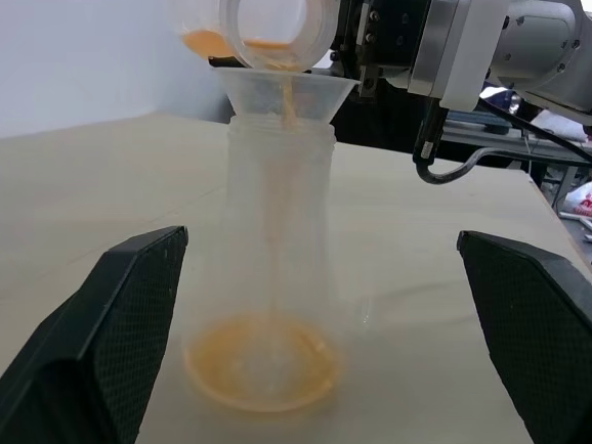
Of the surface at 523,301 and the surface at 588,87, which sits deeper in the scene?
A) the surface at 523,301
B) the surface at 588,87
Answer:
B
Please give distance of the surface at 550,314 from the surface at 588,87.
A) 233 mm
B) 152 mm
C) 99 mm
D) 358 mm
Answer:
A
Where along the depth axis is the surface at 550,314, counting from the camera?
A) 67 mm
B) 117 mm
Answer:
A
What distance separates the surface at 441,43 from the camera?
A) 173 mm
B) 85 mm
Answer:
A
